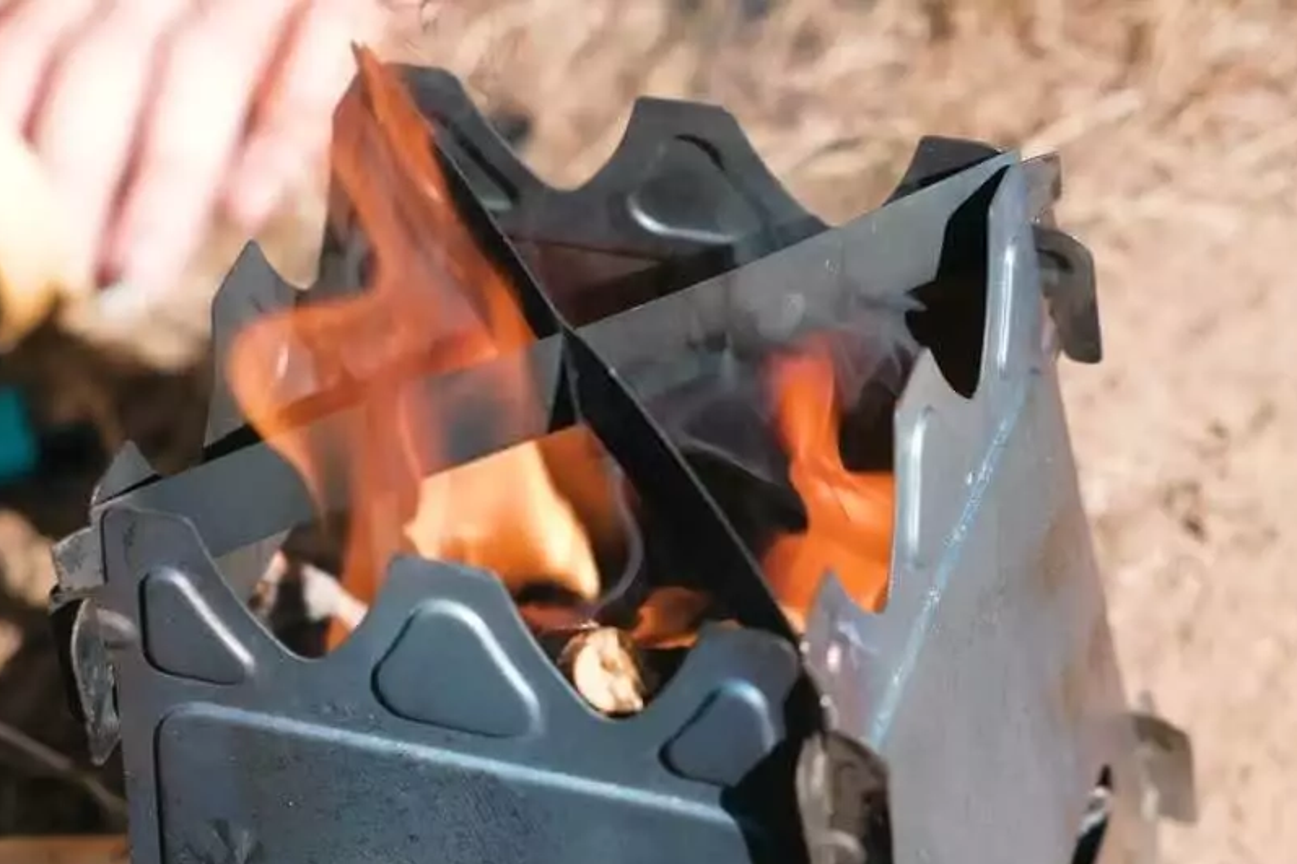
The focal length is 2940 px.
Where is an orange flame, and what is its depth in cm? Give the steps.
Location: (404, 347)
Edges: (360, 49), (462, 562)
Apparent size = sqrt((462 - 360)**2 + (562 - 49)**2) = 523 px
Actual size ~ 9.0 cm
Depth = focal length * actual size / apparent size = 2940 * 9.0 / 523 = 50.6 cm
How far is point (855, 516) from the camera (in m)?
0.486
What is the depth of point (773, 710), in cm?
41.9
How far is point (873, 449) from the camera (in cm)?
52.1
